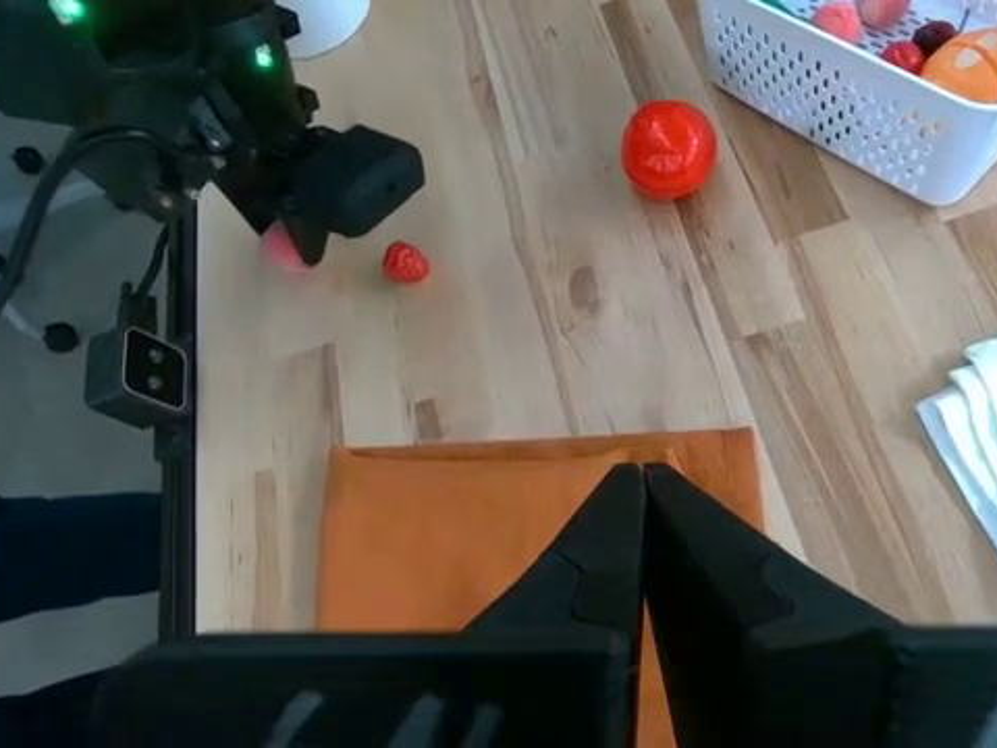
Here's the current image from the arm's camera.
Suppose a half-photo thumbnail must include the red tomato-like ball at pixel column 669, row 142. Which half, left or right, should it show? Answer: Right.
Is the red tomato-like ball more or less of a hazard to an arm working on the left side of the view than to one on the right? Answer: Less.
